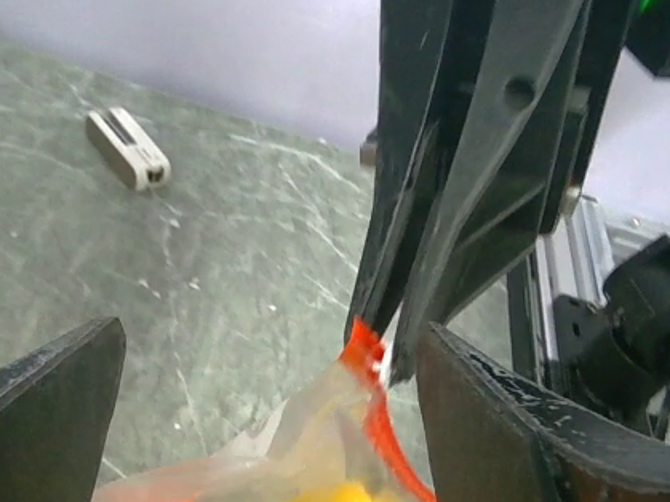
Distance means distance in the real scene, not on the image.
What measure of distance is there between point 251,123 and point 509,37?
557mm

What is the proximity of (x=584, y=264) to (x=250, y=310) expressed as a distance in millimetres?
372

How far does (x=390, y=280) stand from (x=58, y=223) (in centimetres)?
42.4

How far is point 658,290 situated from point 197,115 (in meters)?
0.475

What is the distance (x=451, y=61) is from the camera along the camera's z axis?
181mm

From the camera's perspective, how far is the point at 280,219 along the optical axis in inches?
23.49

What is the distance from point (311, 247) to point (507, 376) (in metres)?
0.472

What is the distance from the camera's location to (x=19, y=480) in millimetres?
95

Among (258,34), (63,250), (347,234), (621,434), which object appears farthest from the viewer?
(258,34)

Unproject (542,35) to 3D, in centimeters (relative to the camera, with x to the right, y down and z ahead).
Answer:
(5.3, -5.5, 16.4)

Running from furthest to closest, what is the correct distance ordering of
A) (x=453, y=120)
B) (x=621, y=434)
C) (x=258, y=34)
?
(x=258, y=34)
(x=453, y=120)
(x=621, y=434)

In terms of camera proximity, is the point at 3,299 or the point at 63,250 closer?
the point at 3,299

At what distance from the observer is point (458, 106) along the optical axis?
18.4cm

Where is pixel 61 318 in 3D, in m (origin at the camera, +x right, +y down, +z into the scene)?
(-0.204, 0.051, 0.452)

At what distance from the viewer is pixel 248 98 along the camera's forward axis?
2.418 feet

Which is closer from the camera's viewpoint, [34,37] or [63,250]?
[63,250]

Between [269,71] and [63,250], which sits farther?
[269,71]

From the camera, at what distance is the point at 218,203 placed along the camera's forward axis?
1.935 ft

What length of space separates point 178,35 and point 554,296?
491mm

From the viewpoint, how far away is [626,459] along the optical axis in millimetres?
73

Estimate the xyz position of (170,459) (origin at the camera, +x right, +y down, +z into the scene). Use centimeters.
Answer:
(-10.8, 13.6, 39.9)

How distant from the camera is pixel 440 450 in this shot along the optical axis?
12.7 centimetres

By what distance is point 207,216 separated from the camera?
1.878 ft
